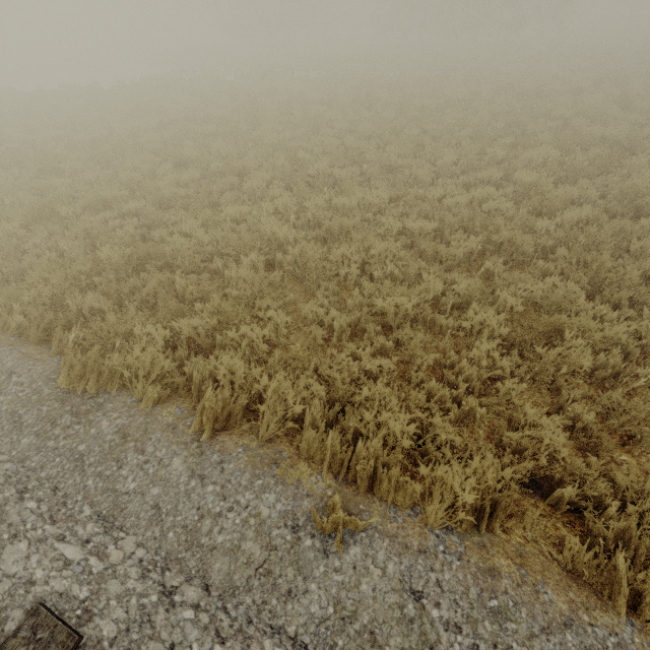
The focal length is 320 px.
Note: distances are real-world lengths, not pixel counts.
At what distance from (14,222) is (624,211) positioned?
13.0m

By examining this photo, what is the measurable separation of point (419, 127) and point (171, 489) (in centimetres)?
1336

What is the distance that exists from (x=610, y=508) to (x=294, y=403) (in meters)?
3.15

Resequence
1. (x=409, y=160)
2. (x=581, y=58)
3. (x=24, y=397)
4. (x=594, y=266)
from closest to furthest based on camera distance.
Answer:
(x=24, y=397)
(x=594, y=266)
(x=409, y=160)
(x=581, y=58)

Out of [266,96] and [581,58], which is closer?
[266,96]

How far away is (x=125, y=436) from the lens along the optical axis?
3.34 meters

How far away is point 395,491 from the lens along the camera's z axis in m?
3.06

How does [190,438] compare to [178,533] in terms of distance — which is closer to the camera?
[178,533]

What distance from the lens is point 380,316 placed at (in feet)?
15.9

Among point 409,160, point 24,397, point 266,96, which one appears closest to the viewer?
point 24,397

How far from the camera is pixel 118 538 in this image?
2.65 m

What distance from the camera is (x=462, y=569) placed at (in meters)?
2.49

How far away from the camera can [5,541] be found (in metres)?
2.56

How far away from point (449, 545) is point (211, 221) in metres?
7.06

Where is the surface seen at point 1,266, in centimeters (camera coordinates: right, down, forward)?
(-637, -115, 640)

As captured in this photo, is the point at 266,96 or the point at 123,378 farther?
the point at 266,96

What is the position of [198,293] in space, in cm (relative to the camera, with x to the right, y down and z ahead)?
(-219, -55, 562)

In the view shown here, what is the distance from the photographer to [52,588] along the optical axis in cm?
234

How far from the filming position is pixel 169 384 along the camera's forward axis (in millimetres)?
4055

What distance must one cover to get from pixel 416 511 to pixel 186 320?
11.7ft

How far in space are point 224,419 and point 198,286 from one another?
2.75 meters

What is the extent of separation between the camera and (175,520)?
276 cm
